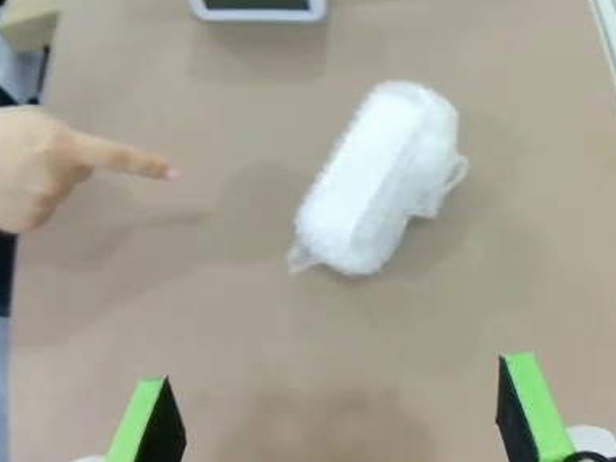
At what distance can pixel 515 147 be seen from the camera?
0.506 metres

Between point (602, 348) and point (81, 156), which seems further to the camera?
point (602, 348)

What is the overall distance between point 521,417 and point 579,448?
0.016 metres

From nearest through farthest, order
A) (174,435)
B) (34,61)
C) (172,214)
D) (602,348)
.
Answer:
(174,435) → (602,348) → (172,214) → (34,61)

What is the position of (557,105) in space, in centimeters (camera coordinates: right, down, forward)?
(23.6, -11.9, 51.3)

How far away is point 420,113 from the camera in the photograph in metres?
0.434

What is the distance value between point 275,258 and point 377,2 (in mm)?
284

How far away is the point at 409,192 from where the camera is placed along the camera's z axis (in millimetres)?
437

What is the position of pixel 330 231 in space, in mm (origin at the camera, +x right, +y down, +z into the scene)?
(16, 0, 418)

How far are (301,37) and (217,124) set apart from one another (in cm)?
12.3

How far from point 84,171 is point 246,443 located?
24.9cm

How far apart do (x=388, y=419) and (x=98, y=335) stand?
26.2cm

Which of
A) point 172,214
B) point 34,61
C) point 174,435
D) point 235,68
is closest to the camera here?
point 174,435

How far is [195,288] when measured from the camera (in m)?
0.500

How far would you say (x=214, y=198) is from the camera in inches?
20.56

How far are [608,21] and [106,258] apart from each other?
2.249 ft

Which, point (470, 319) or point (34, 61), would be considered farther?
point (34, 61)

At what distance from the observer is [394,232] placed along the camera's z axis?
450 millimetres

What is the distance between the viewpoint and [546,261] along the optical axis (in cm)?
47.2

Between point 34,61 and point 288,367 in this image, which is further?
point 34,61

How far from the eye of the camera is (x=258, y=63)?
560 millimetres

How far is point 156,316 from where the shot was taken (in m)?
0.496

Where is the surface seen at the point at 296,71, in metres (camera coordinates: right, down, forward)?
(-0.011, -0.154, 0.552)
